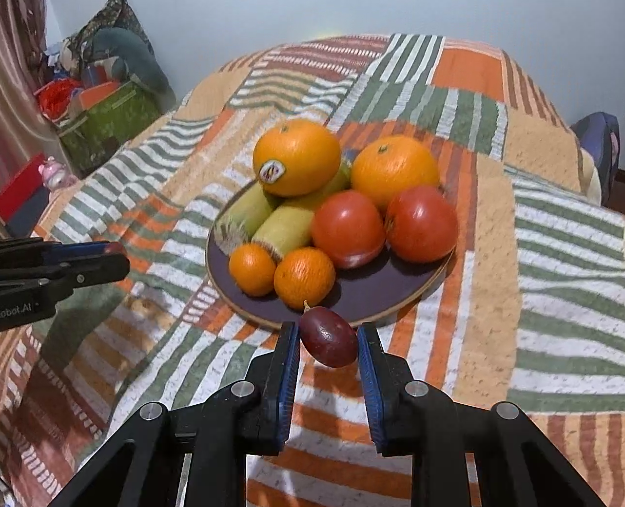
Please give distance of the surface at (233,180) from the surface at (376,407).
About 27.1 centimetres, straight-line.

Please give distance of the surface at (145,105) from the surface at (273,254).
About 160.7 centimetres, straight-line.

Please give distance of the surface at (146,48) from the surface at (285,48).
About 120.2 centimetres, straight-line.

